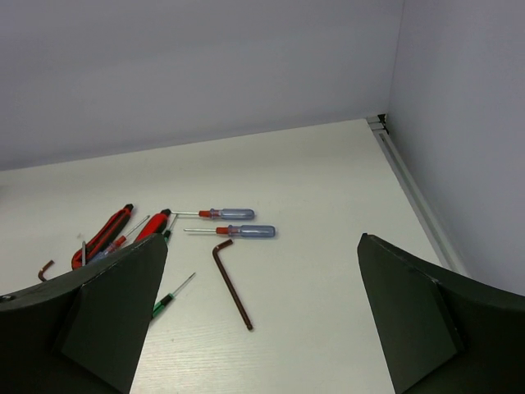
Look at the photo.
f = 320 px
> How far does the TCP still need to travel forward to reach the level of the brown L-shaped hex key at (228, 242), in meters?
0.218
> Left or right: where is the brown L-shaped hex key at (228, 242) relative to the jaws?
left
